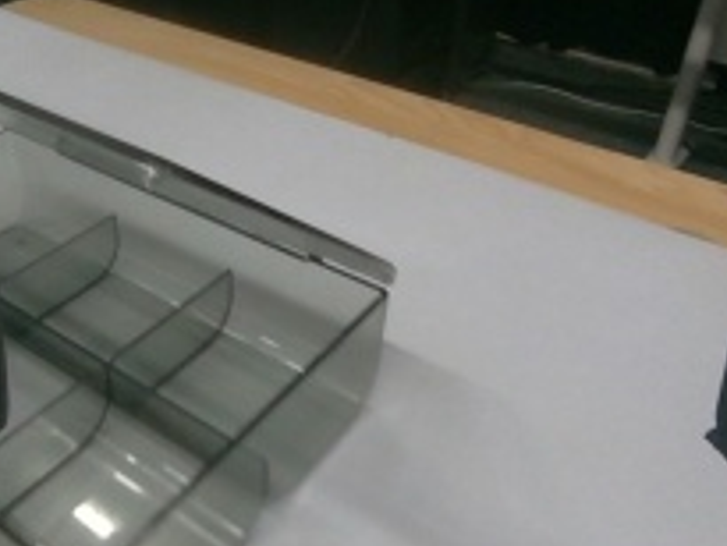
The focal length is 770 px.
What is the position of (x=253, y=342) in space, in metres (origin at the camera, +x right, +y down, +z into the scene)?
(-0.039, 0.024, 0.267)

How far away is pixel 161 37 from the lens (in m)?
0.563

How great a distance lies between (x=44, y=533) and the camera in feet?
0.680

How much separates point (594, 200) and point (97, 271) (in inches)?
10.14

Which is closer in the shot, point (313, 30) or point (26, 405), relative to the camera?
point (26, 405)

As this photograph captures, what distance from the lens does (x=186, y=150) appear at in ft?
1.268

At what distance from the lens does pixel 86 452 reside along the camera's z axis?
0.754ft

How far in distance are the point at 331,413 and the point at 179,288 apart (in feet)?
0.277

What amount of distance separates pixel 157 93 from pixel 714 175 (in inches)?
60.24

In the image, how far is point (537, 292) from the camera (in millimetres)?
313

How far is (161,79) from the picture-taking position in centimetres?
45.4

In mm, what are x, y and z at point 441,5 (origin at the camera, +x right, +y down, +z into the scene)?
(180, -630, 1817)

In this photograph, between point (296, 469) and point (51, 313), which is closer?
point (296, 469)

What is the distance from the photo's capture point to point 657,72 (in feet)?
6.804

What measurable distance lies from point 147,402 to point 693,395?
7.15 inches

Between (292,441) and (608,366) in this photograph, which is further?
(608,366)

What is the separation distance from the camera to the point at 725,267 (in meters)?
0.338
